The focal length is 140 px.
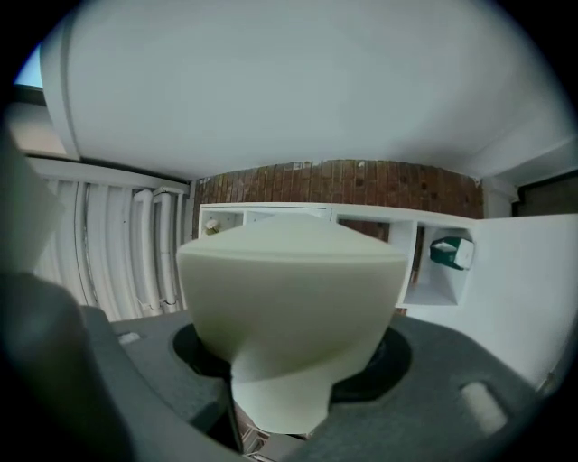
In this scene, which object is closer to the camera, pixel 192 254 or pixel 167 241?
pixel 192 254

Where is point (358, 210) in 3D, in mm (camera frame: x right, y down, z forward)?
(213, -56, 398)

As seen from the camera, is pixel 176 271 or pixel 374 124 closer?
pixel 374 124

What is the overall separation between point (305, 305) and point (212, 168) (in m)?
1.182

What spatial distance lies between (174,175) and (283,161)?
1093 millimetres

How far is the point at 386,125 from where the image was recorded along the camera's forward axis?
372 millimetres

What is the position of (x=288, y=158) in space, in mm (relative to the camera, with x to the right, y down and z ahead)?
(-6, -416, 759)

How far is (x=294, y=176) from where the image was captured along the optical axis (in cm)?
80.0

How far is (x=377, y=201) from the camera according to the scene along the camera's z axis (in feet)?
2.067

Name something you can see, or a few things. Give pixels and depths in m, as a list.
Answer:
- board (290,298): 0.046 m

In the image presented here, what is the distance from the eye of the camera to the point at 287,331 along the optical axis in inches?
1.96

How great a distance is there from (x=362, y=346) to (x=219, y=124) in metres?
0.723

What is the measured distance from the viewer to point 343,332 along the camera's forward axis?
0.162 ft

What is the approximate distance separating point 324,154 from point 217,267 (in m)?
0.783

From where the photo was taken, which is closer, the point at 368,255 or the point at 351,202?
the point at 368,255

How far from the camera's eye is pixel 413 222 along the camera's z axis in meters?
0.327

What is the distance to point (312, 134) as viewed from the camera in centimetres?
52.0

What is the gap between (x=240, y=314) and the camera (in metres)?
0.048
